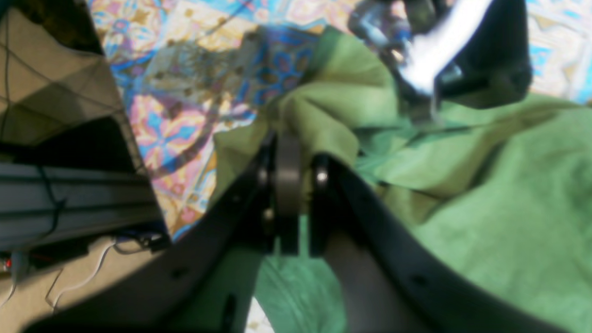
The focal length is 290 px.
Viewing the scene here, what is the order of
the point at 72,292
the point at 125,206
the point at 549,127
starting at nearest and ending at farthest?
the point at 549,127
the point at 125,206
the point at 72,292

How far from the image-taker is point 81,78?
103.5 cm

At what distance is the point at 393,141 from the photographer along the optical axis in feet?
0.770

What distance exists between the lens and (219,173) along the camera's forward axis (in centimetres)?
25.9

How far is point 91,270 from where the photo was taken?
3.323ft

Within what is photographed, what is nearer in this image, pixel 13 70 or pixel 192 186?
pixel 192 186

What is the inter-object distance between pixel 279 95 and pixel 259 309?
0.188 meters

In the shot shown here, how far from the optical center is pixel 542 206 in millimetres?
222

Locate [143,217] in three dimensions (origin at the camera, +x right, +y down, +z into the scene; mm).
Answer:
(-200, 67, 383)

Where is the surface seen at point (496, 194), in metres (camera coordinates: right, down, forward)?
(0.148, 0.021, 0.213)

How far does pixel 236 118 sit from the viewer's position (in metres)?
0.266

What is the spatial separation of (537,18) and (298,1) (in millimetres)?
206

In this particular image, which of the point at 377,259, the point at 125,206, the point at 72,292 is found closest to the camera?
the point at 377,259

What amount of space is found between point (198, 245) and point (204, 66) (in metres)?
0.242

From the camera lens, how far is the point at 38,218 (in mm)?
242

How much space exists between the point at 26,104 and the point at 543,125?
4.742 feet

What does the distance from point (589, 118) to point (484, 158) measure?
80 mm

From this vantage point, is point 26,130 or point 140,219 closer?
point 140,219

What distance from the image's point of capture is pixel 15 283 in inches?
40.73

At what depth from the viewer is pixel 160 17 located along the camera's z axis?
0.280m

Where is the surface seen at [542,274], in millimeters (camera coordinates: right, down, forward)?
(180, 79, 209)

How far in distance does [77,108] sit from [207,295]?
124.4cm
